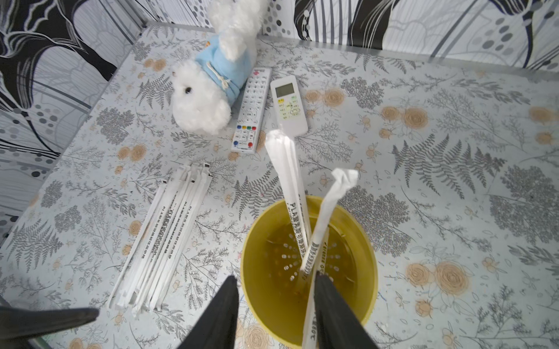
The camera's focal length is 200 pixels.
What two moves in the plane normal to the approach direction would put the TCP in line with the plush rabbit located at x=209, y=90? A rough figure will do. You'd go 12 cm to the left and 6 cm up.
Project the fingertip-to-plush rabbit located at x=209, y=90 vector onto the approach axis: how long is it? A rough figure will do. The plush rabbit located at x=209, y=90 is 30 cm ahead.
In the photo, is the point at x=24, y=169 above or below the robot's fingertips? In the photo, the point at x=24, y=169 is above the robot's fingertips.
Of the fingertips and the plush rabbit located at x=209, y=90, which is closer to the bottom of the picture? The fingertips are closer to the bottom edge than the plush rabbit located at x=209, y=90.
